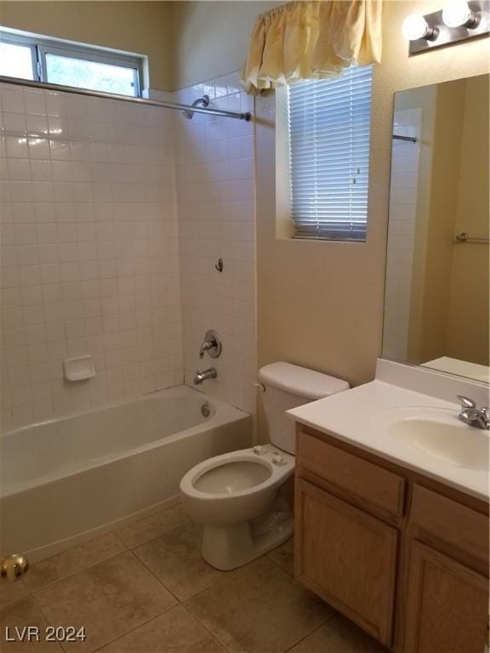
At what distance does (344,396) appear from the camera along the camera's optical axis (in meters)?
1.85

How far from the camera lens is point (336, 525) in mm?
1676

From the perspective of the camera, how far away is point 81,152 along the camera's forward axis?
263cm

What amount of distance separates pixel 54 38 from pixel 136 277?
1.27 meters

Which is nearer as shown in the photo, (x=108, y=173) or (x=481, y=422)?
(x=481, y=422)

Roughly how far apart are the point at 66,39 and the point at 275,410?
2.11m

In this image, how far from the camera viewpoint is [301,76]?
1984 mm

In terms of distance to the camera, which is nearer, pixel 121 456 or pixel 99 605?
pixel 99 605

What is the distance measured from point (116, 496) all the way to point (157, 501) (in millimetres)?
243

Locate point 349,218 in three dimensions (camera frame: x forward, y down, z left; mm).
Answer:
(2178, -473, -454)

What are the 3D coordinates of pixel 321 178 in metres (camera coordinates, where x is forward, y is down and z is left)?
(2.26, -0.67, -0.35)

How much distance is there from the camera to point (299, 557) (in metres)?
1.85

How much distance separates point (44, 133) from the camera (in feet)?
8.20

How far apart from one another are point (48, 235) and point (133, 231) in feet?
1.61

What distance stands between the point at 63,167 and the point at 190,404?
1513 mm

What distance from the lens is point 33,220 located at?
2535 mm

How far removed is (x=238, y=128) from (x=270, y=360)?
1184 millimetres

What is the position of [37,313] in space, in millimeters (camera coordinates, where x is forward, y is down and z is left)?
(2621, -69, 1091)

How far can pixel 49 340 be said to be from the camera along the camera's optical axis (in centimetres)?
269

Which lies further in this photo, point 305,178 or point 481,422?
point 305,178

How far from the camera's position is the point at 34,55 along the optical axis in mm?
2533

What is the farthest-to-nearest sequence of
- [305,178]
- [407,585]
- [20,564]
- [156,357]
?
[156,357] > [305,178] > [407,585] > [20,564]

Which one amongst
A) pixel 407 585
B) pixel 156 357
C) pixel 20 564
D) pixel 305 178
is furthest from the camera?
pixel 156 357
